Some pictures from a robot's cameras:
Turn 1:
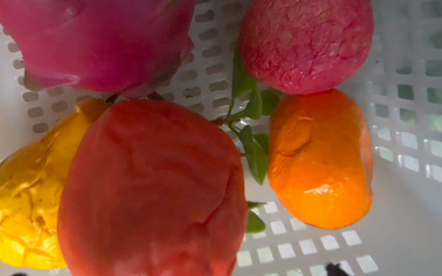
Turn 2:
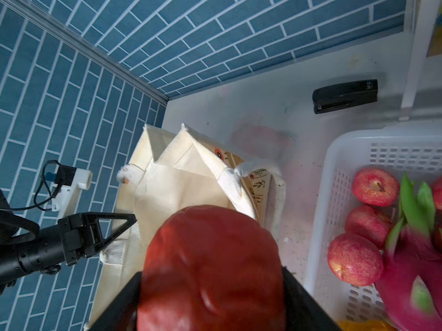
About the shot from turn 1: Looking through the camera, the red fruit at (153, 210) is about 9.7cm away.
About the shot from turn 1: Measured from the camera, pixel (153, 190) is 9.8cm away.
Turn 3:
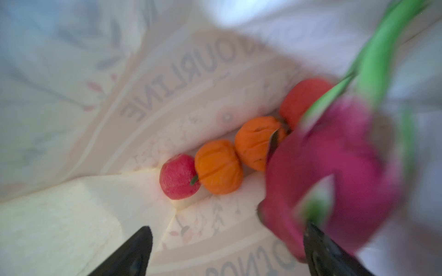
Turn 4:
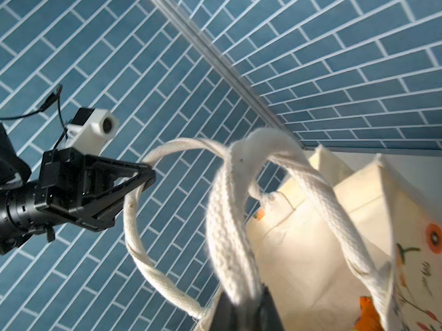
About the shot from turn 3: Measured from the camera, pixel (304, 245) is 9.1cm away.
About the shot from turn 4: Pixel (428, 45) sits 36.7cm from the camera.
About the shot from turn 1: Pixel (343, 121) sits 14.9cm from the camera.
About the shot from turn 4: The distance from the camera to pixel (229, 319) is 8.0cm.
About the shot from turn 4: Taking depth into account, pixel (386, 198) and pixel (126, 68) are 67.0cm apart.
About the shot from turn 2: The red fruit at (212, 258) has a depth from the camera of 6.7cm.
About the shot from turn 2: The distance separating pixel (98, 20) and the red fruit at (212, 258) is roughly 70.0cm.
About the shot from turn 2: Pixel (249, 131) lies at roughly 52.4cm from the camera.
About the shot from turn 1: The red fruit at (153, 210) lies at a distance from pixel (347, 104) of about 10.0cm.
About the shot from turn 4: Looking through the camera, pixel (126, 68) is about 69.7cm away.
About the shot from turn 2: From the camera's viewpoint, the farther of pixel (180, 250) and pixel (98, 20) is pixel (98, 20).
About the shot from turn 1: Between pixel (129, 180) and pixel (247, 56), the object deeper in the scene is pixel (247, 56).
